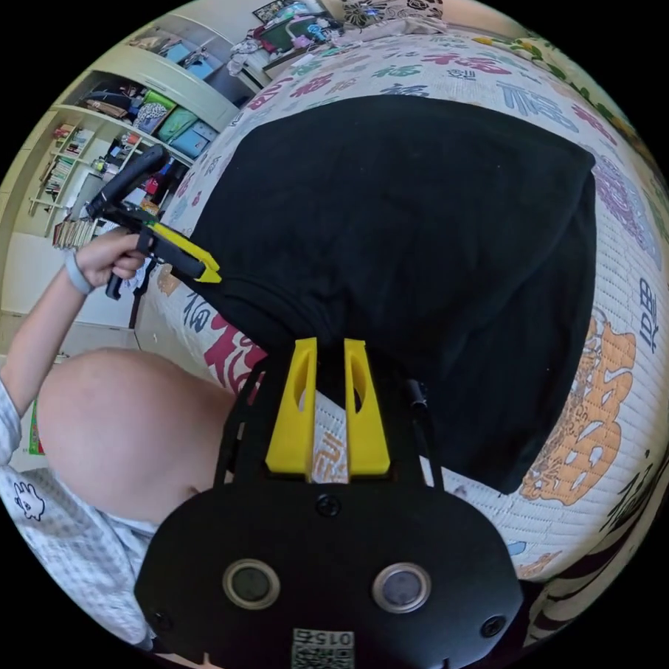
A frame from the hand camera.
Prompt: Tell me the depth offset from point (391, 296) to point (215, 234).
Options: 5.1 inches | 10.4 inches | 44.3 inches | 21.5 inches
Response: 5.1 inches

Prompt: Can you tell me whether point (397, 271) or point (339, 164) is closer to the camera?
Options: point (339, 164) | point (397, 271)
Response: point (397, 271)

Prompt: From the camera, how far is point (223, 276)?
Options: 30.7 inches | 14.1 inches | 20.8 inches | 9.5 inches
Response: 9.5 inches

